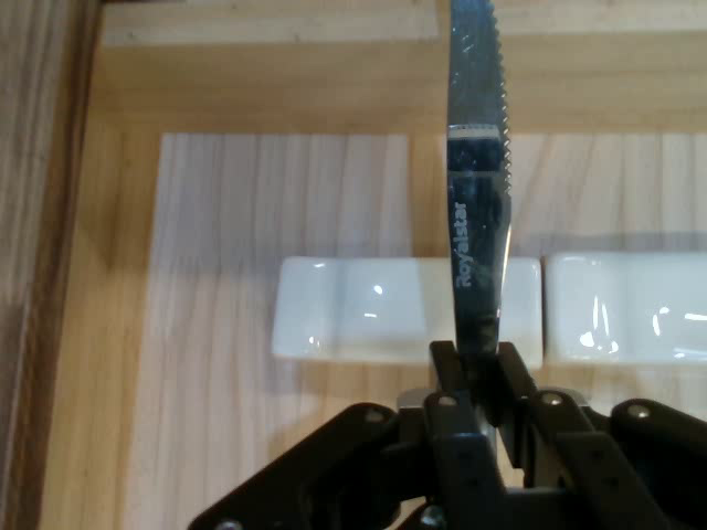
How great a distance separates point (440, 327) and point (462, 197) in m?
0.106

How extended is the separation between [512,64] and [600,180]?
76 millimetres

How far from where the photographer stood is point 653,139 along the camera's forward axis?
11.18 inches

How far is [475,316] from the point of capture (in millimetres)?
174

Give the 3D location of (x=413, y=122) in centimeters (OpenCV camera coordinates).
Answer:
(2.6, -6.2, 29.1)

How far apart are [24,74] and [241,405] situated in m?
0.160

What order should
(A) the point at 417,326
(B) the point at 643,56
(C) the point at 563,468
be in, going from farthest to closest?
(A) the point at 417,326 > (B) the point at 643,56 > (C) the point at 563,468

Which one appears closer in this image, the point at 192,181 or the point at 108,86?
the point at 108,86

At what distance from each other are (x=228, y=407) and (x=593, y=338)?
158 mm

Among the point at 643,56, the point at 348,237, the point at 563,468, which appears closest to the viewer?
the point at 563,468

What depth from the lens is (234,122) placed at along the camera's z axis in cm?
30.6

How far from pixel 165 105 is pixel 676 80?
0.669 feet

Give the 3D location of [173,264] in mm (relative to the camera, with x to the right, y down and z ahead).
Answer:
(-86, 0, 318)

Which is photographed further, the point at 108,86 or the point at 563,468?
the point at 108,86

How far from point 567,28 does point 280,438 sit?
198mm

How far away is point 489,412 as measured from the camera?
17.5 cm

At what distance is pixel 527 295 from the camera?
263 mm

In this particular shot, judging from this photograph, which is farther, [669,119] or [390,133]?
[390,133]

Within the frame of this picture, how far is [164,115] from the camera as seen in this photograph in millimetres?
305

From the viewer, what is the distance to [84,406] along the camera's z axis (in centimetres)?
30.7

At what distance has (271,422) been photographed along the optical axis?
295mm

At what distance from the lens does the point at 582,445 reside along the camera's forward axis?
0.112m

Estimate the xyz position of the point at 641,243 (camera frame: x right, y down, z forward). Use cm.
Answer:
(11.9, -0.9, 27.8)
